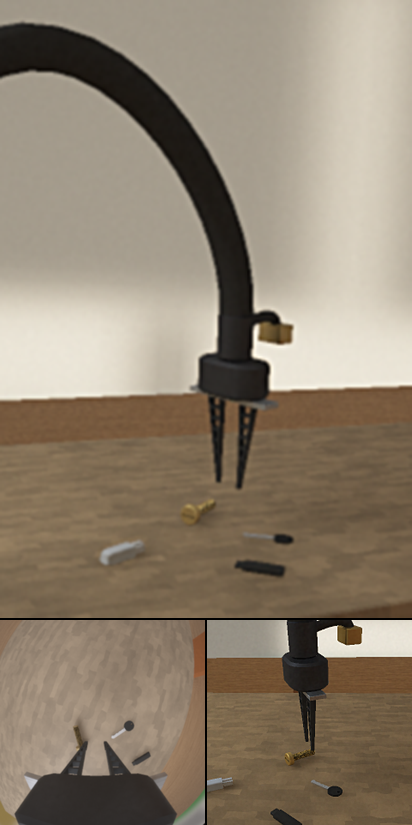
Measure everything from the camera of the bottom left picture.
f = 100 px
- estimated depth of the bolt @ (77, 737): 8 inches
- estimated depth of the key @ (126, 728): 8 inches
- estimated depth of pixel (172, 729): 9 inches
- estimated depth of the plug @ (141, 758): 9 inches
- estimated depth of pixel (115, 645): 7 inches
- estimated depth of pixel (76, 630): 7 inches
